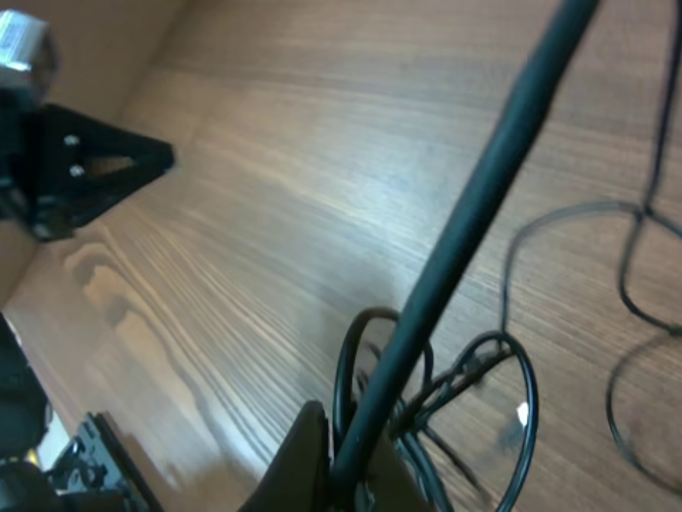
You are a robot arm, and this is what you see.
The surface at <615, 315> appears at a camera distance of 32 cm.
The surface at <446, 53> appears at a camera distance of 47 cm.
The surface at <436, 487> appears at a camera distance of 34 cm.
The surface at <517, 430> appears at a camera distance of 33 cm.
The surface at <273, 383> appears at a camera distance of 45 cm.
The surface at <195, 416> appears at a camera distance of 49 cm.
